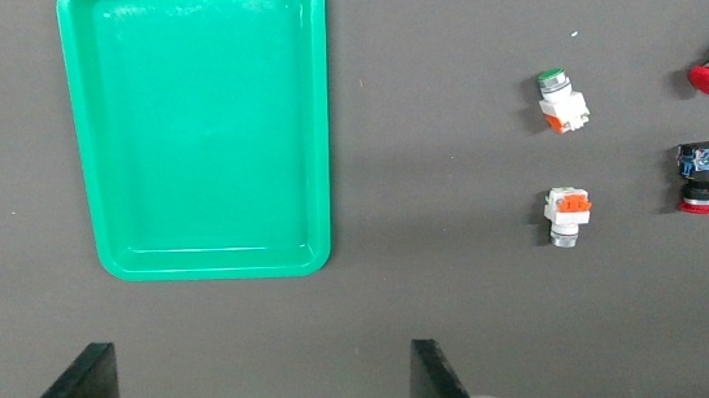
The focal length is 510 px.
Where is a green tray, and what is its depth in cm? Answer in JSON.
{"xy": [198, 119], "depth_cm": 54.8}
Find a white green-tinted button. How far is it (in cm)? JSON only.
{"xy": [561, 104], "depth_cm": 50.8}
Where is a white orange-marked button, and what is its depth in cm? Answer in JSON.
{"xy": [566, 215], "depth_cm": 54.8}
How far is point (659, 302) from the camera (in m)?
0.61
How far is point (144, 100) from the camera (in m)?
0.54
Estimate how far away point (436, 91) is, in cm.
53.9
